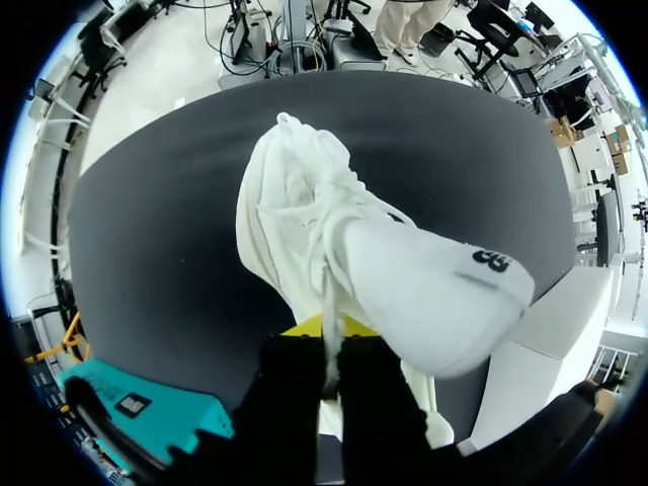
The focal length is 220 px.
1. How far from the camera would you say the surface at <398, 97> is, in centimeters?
22.9cm
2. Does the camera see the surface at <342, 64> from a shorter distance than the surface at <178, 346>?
no
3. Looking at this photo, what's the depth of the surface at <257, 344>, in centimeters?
20.7cm
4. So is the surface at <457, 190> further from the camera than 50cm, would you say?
no
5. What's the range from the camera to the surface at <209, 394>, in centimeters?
19.9cm
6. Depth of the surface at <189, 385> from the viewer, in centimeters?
19.7cm
